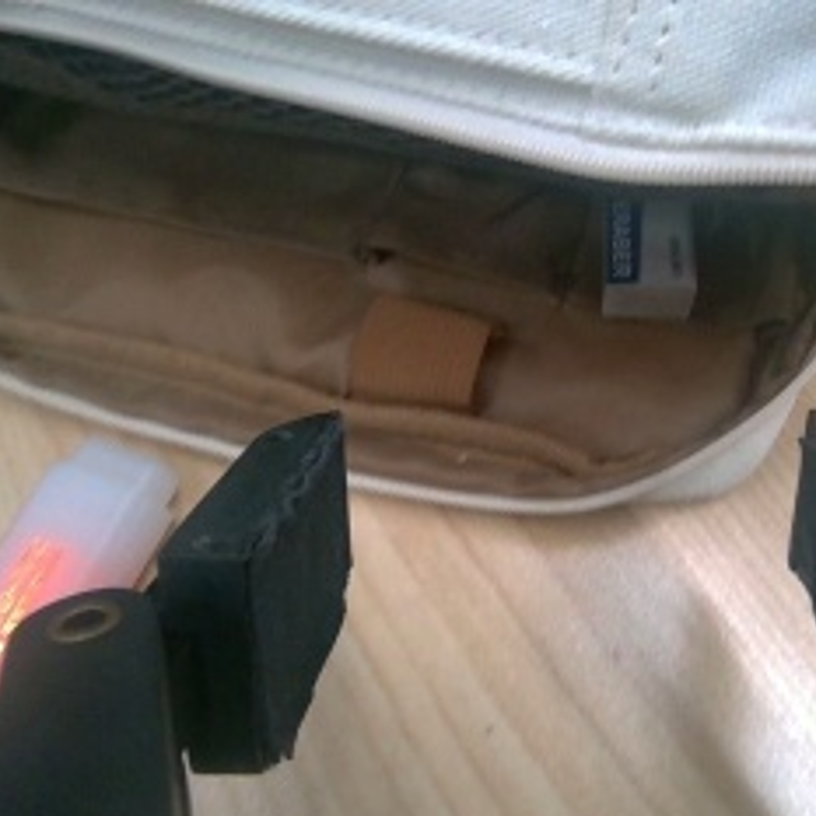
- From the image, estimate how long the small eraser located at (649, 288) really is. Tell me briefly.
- Around 25mm, longest side.
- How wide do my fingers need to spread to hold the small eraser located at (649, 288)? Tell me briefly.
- Best guess: 17mm.
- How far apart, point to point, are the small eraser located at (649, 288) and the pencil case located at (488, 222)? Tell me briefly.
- Looks like 42mm.
